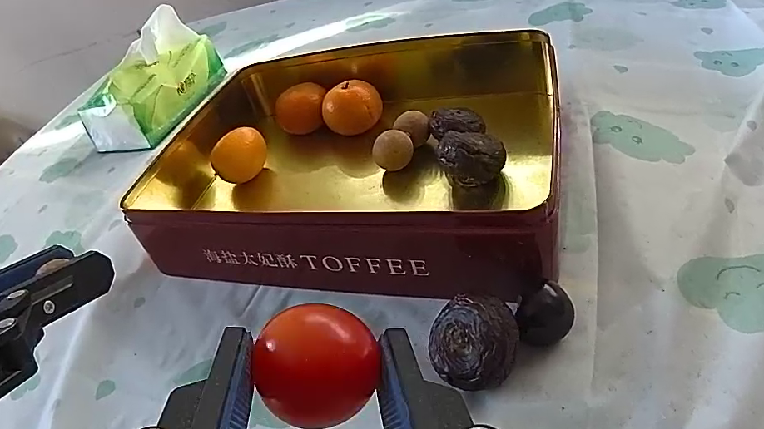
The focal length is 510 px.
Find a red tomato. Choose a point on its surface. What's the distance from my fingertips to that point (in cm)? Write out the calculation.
Where the fingertips would meet: pixel (319, 354), depth ≈ 12.9 cm
Red tomato: pixel (314, 358), depth ≈ 10.8 cm
Ahead = object depth − fingertip depth = 10.8 − 12.9 = -2.1 cm
Right of the fingertips ≈ -0.1 cm
Down from the fingertips ≈ -0.5 cm
Distance = √(ahead² + right² + down²) = √((-2.1)² + (-0.1)² + (-0.5)²) = 2.2 cm
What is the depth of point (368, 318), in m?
0.230
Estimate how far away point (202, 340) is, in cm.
25.4
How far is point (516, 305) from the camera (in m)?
0.208
